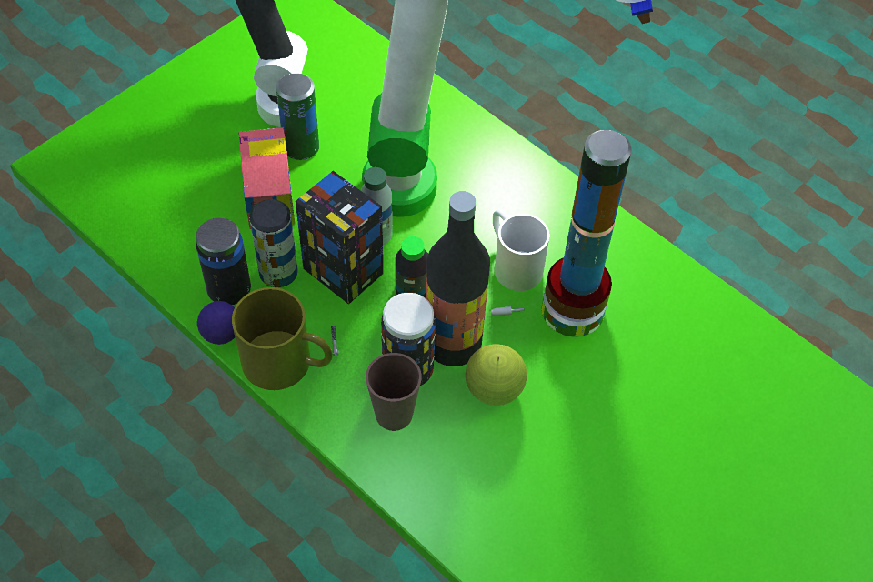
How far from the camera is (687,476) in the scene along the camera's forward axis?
4.925 feet

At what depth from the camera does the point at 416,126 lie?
1.596 meters

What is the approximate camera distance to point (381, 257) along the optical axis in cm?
162.6

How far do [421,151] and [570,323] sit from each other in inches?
11.90

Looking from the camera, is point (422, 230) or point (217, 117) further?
point (217, 117)

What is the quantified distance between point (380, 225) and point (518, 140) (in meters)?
0.338

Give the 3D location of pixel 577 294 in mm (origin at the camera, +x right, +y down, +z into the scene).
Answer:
(183, 4, 1559)

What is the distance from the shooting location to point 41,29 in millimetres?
2937

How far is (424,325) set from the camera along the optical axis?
1.457 meters

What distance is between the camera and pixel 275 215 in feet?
5.072

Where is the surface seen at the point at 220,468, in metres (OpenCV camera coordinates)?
(-0.411, 0.338, 2.294)

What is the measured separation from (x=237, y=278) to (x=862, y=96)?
6.142 ft

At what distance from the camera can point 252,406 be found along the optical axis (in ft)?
7.779

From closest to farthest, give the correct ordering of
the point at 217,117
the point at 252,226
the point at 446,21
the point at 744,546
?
the point at 744,546, the point at 252,226, the point at 217,117, the point at 446,21

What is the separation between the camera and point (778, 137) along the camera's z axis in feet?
9.173

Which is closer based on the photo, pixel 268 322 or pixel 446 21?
pixel 268 322

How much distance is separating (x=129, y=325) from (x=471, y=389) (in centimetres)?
116.5
